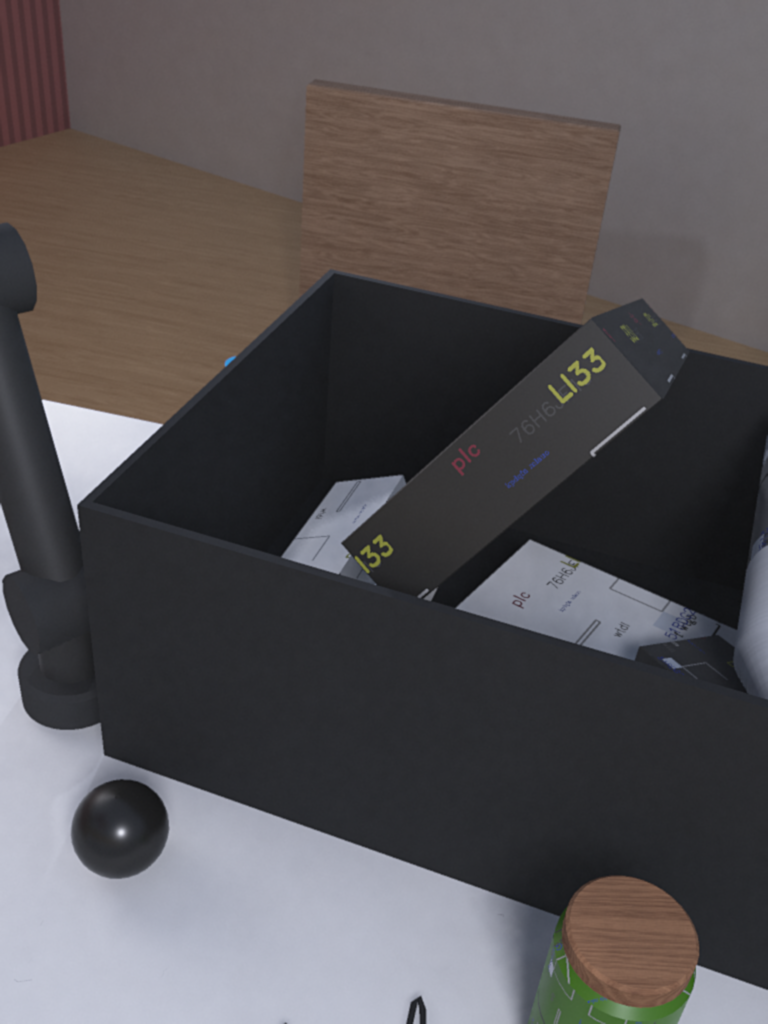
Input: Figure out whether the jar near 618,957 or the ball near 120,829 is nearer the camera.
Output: Looks like the jar.
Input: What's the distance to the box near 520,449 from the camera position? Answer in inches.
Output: Close to 23.8 in.
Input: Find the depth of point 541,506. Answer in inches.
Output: It's about 39.5 in away.
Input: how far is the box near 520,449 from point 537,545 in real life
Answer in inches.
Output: About 12.5 in, straight-line.
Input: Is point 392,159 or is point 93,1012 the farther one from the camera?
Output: I think point 392,159.
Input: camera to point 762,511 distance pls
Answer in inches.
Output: 30.1 in.
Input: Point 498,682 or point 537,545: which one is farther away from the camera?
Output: Probably point 537,545.
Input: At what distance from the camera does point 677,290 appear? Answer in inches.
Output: It's roughly 138.6 in from the lens.
